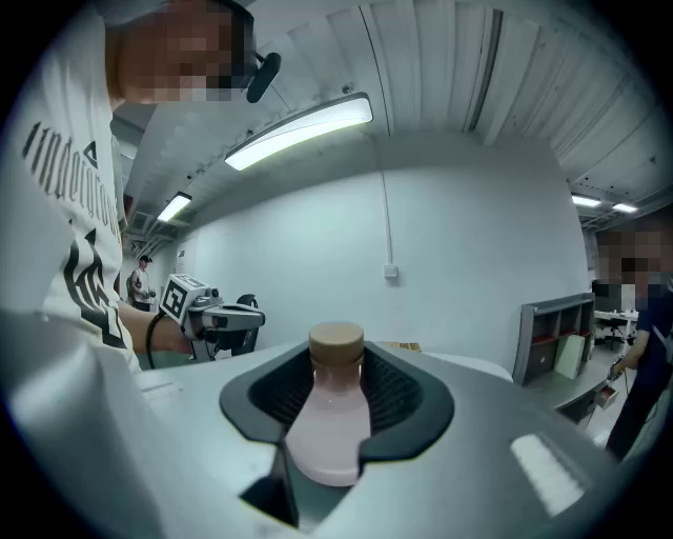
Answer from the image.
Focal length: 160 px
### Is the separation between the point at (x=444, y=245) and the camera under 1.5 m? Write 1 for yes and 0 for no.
1

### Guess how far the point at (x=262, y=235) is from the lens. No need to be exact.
Approximately 1.7 m.

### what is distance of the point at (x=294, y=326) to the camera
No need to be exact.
Approximately 1.4 m.

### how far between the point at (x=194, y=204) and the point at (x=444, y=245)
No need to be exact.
Approximately 3.8 m.

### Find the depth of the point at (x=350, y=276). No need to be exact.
Approximately 1.3 m.

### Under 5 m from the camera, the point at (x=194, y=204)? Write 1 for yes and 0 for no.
1

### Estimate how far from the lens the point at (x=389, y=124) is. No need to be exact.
Approximately 1.2 m.

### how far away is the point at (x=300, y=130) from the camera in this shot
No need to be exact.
Approximately 0.9 m.

